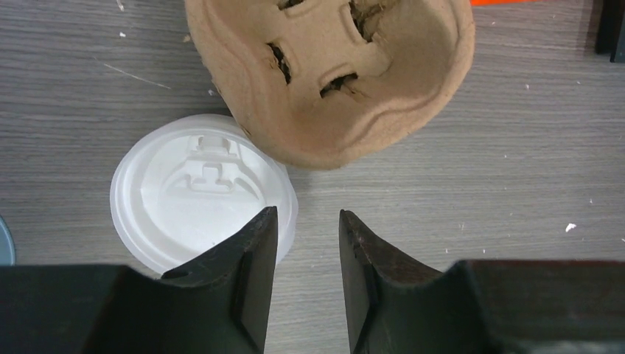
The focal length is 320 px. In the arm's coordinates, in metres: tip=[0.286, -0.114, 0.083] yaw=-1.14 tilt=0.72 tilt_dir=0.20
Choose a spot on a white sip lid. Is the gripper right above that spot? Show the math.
White sip lid: at (196, 180)
Where the gripper would land: (298, 203)
Error right in the picture: about -0.053 m
Error up in the picture: about 0.014 m
Picture right, in the arm's axes = (cos(yaw), sin(yaw)) = (cos(-1.14), sin(-1.14)) = (0.418, -0.909)
Picture up, in the arm's axes = (-sin(yaw), cos(yaw)) = (0.909, 0.418)
Move = error right * picture right + error up * picture up = -0.053 * (0.418, -0.909) + 0.014 * (0.909, 0.418) = (-0.009, 0.054) m
Target = tip + move = (0.286, -0.114) + (-0.009, 0.054) = (0.277, -0.060) m
Distance to move = sqrt((-0.009)^2 + 0.054^2) = 0.055 m
Lined up (within 0.02 m)? 0.055 >= 0.02, so no
